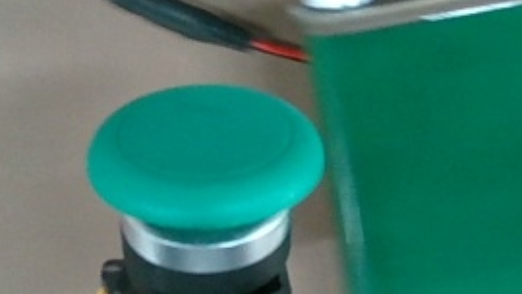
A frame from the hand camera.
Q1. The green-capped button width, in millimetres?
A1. 39 millimetres

